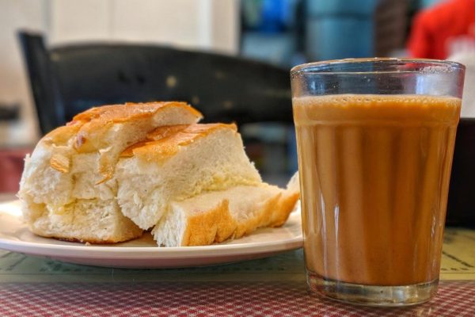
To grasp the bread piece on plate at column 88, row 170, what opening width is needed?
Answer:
2.4 in
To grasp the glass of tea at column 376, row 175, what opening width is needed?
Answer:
2.2 in
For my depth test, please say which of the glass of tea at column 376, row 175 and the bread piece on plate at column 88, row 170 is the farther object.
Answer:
the bread piece on plate
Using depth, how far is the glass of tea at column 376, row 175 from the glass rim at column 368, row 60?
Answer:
1.7 in
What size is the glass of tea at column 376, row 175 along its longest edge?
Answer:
3.6 in
